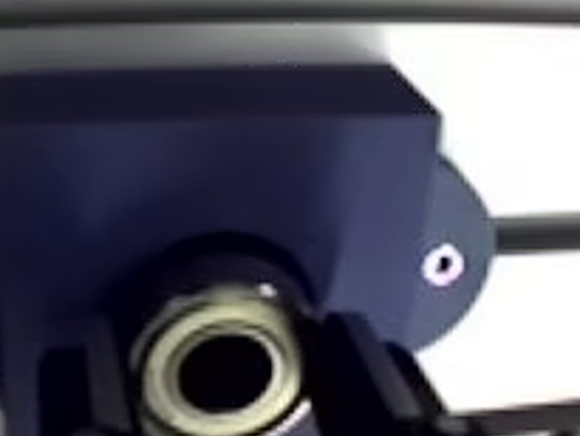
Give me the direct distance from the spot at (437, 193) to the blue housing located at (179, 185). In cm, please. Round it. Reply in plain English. A straight line from the spot at (437, 193) to the blue housing located at (179, 185) would be 6cm long.
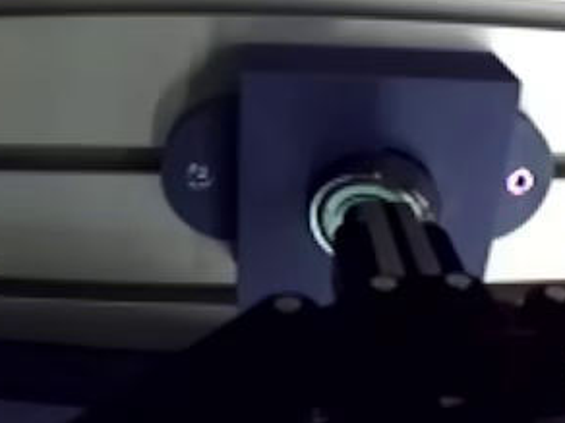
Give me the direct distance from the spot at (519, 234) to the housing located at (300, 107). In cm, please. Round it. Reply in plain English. A straight line from the spot at (519, 234) to the housing located at (300, 107) would be 10cm long.
